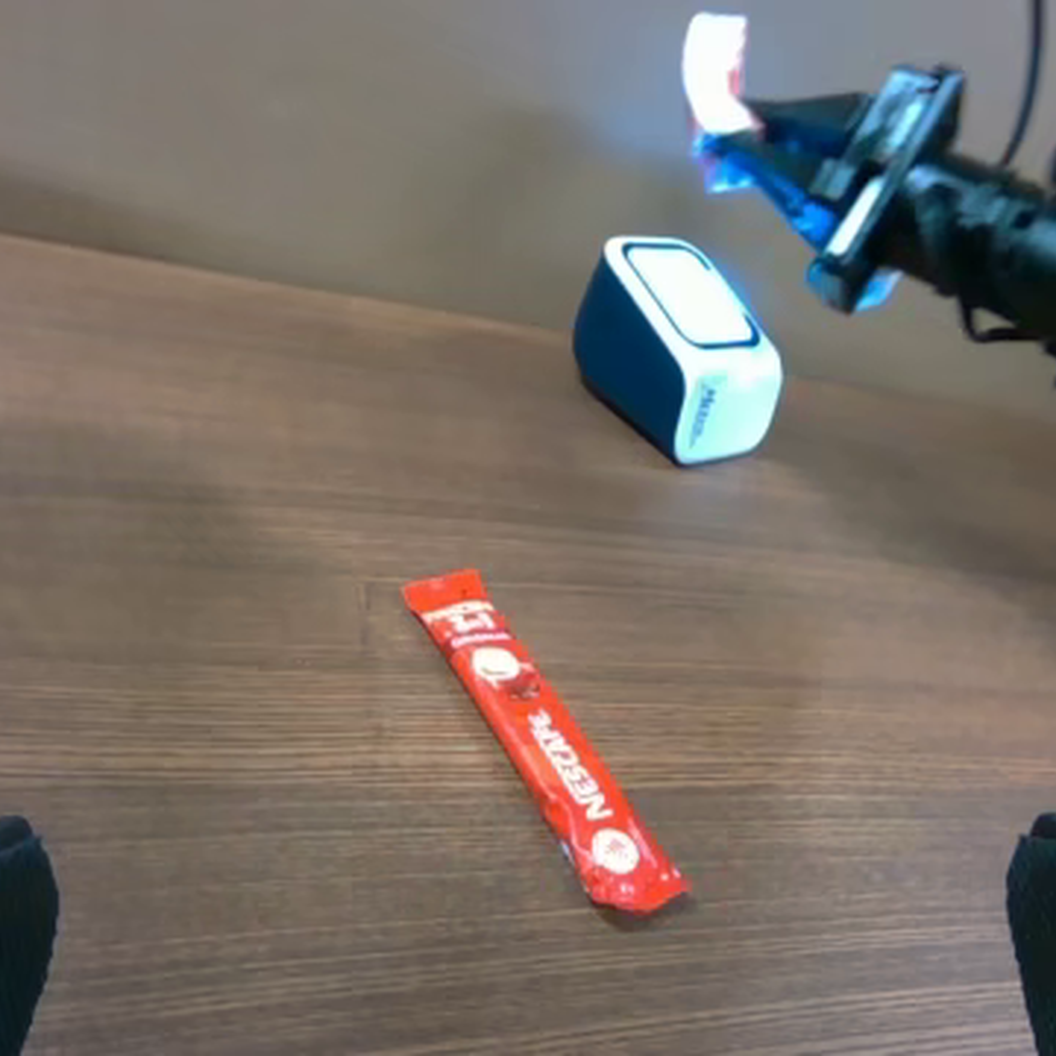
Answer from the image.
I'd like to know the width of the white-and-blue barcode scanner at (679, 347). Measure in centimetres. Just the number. 13.8
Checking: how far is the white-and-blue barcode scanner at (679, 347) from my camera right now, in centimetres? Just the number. 51.6
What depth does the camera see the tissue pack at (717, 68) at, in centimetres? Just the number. 46.7
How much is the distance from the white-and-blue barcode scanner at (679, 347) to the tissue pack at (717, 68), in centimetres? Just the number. 13.8
